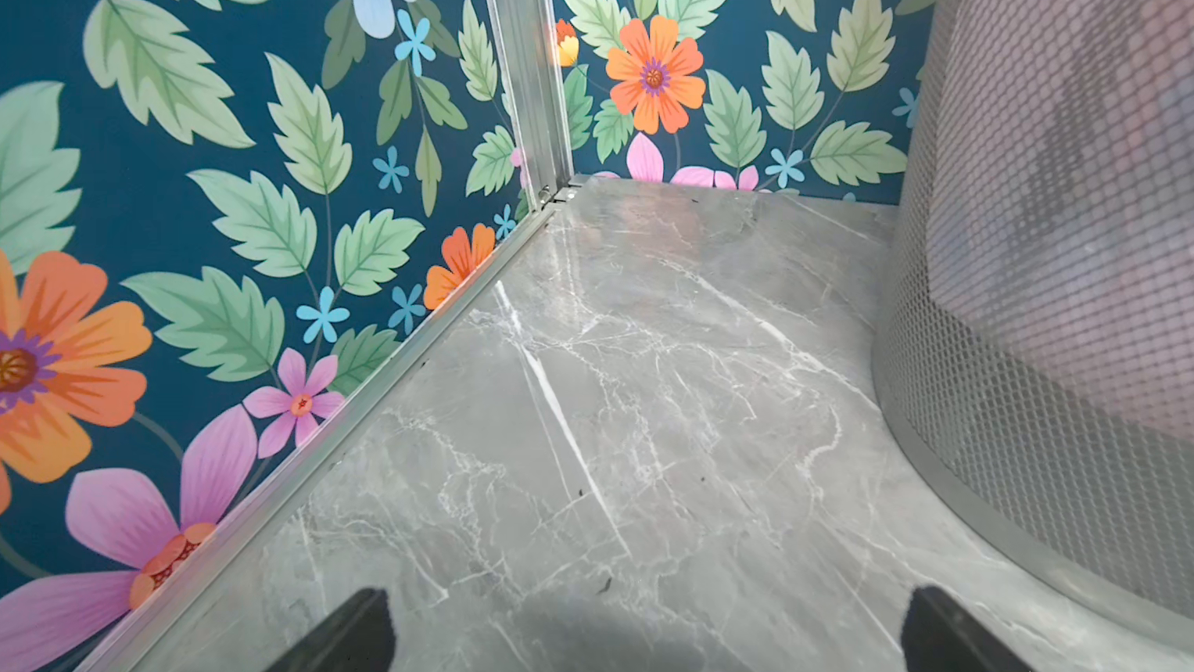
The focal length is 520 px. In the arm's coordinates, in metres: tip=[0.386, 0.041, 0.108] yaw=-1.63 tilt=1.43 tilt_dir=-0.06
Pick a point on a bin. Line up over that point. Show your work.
Bin: at (1150, 252)
Going straight down, the gripper lands: below the picture
Offset right in the picture ≈ 0.122 m
Offset up in the picture ≈ 0.060 m
Picture right, in the arm's axes = (cos(yaw), sin(yaw)) = (cos(-1.63), sin(-1.63)) = (-0.059, -0.998)
Picture up, in the arm's axes = (-sin(yaw), cos(yaw)) = (0.998, -0.059)
Move = offset right × picture right + offset up × picture up = 0.122 × (-0.059, -0.998) + 0.060 × (0.998, -0.059) = (0.053, -0.125) m
Target = tip + move = (0.386, 0.041) + (0.053, -0.125) = (0.439, -0.084) m
Length of the move = √(0.053² + (-0.125)²) = 0.136 m
Already lined up (within 0.02 m)? 0.136 ≥ 0.02, so no
